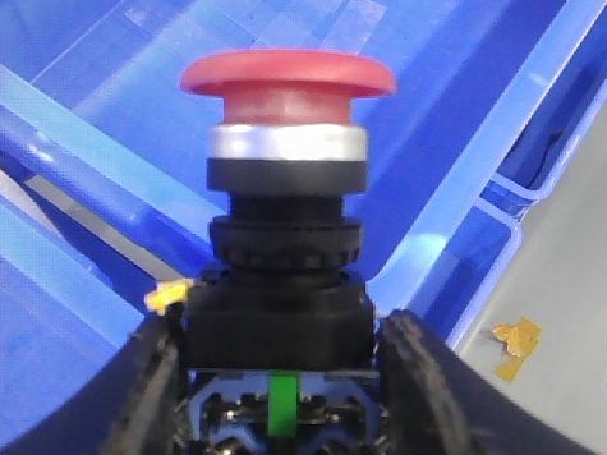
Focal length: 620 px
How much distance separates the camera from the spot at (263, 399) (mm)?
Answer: 109mm
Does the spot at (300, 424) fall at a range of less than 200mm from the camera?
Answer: Yes
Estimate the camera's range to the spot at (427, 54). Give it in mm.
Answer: 494mm
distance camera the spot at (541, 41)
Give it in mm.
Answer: 295mm
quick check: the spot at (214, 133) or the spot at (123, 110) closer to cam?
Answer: The spot at (214, 133)
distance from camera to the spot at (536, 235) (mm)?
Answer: 1232mm
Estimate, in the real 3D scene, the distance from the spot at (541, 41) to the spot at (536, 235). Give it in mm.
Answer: 1001mm
